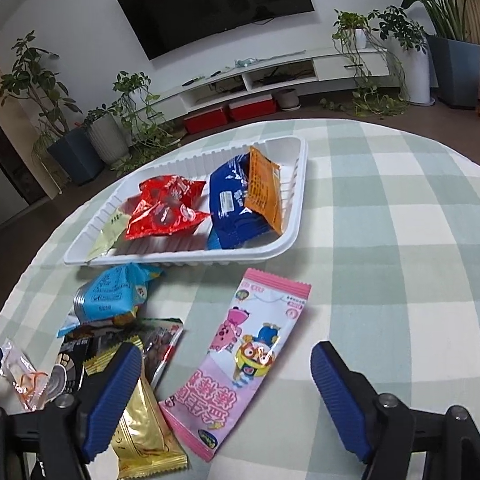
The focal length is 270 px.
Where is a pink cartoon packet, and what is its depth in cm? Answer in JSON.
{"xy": [205, 410], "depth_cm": 14.4}
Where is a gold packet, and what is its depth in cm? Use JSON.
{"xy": [145, 447], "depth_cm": 13.4}
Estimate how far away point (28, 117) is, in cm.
215.3
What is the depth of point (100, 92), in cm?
191.9
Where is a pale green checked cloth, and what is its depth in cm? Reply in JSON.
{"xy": [436, 295], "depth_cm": 14.6}
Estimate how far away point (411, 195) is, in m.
0.211
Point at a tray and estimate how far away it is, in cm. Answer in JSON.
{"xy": [289, 152], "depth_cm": 29.5}
